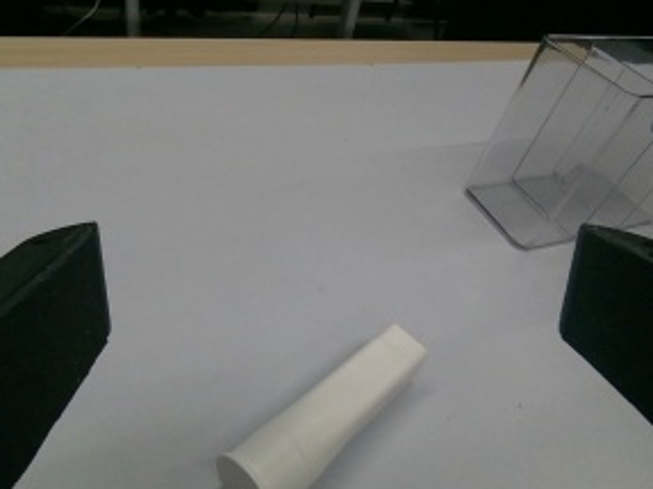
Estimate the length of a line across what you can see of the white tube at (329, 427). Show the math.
True size ≈ 2.2 cm
Opposite edges: (304, 395), (344, 447)
Apparent size = √((344 - 304)² + (447 - 395)²) = 66 px
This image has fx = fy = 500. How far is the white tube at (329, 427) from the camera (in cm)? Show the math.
Depth = focal length × true size / apparent size = 500 × 2.2 / 66 = 16.7 cm
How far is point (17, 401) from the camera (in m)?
0.07
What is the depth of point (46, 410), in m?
0.07
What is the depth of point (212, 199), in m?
0.27
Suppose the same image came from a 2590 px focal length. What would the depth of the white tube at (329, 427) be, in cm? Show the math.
Depth = focal length × true size / apparent size = 2590 × 2.2 / 66 = 86.3 cm
